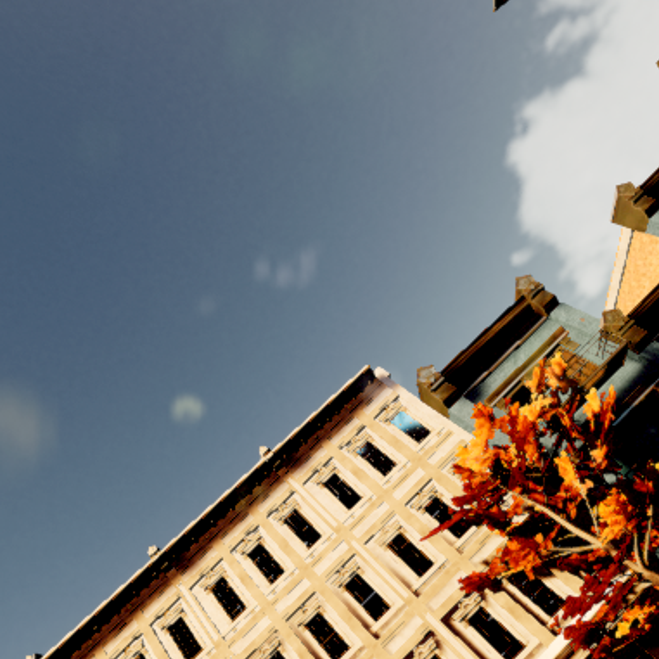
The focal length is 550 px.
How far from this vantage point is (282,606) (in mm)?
15679

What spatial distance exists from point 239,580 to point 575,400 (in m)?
11.2

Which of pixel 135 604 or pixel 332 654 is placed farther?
pixel 135 604

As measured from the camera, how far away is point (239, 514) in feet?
58.9

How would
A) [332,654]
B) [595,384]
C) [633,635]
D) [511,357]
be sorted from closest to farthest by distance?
[633,635] < [332,654] < [595,384] < [511,357]

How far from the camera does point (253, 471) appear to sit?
1827 cm

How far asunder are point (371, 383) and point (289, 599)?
797cm

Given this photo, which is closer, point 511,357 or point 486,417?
point 486,417

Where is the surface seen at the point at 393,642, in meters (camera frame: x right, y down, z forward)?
(1.75, 8.59, 14.44)

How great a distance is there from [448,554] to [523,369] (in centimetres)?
655

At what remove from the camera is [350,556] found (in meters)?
16.2

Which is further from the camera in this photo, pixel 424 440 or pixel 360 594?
pixel 424 440

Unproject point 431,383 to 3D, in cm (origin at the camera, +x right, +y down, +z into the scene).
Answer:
(325, 185, 1843)

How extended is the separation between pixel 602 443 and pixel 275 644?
10.4m

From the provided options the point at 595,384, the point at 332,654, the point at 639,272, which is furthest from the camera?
the point at 639,272

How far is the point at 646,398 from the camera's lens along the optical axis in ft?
56.9

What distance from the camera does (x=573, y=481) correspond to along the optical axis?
12.9m

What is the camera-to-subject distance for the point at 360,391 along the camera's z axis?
65.8 ft

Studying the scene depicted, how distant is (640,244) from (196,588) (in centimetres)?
2032

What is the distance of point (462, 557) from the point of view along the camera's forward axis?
611 inches

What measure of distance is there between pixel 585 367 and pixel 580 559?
566cm

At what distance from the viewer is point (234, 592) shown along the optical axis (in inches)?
646

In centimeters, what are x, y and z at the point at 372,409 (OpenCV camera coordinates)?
(147, 289, 1960)
